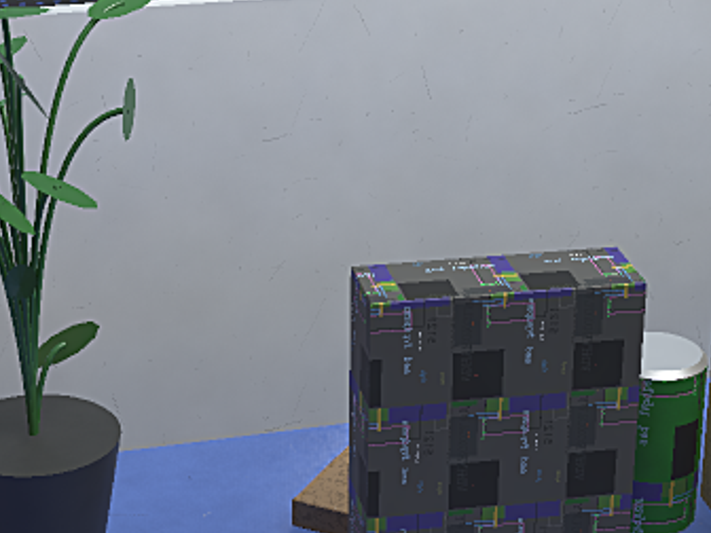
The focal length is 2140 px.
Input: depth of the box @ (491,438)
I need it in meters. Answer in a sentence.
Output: The distance from the camera to the box @ (491,438) is 1.25 metres.
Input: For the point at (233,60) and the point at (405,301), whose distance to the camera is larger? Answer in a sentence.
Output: For the point at (233,60) versus the point at (405,301), the deeper object is the point at (233,60).
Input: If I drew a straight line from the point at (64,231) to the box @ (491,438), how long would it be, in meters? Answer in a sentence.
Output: The distance from the point at (64,231) to the box @ (491,438) is 0.57 metres.
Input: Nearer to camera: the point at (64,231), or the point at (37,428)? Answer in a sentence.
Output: Of the point at (64,231) and the point at (37,428), the one in front from the camera's view is the point at (37,428).
